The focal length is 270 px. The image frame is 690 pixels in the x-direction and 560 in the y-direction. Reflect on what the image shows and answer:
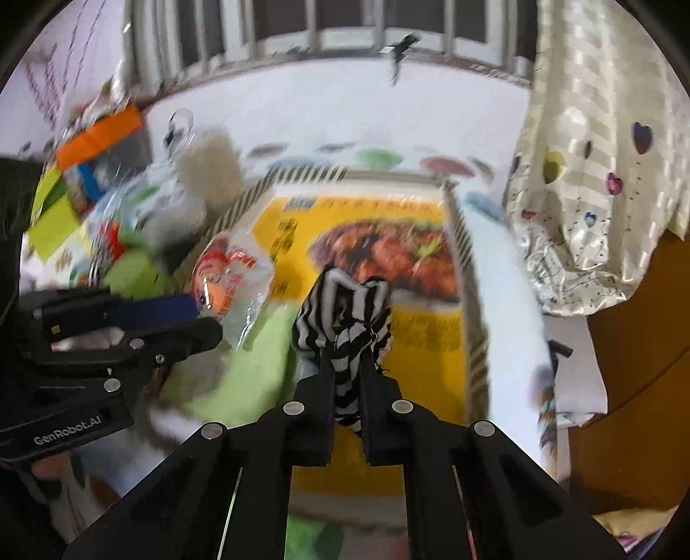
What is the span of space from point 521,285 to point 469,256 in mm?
84

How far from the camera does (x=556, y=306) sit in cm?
46.1

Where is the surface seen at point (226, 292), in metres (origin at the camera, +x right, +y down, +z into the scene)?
(-0.062, 0.002, 0.131)

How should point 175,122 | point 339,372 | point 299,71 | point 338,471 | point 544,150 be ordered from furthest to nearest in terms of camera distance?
point 175,122
point 299,71
point 544,150
point 338,471
point 339,372

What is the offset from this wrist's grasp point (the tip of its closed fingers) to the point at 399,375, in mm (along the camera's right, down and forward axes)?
(33, 16, 25)

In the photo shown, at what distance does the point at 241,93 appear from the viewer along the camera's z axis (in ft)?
1.50

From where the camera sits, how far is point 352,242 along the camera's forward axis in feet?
0.80

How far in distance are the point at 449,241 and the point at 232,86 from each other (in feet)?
1.95

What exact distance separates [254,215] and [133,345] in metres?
0.24

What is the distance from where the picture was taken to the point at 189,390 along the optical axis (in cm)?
13.6

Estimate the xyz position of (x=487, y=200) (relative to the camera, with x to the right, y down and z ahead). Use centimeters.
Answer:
(19.8, -12.1, 31.2)

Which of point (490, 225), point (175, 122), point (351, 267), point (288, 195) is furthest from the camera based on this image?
point (175, 122)

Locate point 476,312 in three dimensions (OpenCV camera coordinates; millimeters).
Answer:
(83, 14, 151)

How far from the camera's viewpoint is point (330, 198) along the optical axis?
0.31m

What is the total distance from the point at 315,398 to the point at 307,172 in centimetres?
29.7

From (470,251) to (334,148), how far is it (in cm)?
39.1

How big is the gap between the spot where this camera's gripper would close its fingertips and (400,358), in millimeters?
49

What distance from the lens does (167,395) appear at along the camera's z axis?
0.429 feet

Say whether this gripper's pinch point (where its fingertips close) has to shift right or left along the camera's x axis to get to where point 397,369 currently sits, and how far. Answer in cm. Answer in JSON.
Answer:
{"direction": "right", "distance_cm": 3.3}

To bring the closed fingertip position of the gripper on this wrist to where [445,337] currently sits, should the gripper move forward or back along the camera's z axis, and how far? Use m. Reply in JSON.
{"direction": "forward", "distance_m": 0.040}

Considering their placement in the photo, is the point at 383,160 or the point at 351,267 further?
the point at 383,160

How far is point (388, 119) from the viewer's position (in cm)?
46.7

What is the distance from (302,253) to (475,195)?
0.824 feet

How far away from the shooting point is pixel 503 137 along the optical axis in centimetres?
42.9

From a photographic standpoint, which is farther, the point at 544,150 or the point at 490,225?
the point at 544,150

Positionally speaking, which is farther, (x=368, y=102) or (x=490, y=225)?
(x=368, y=102)

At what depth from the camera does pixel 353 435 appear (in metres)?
0.13
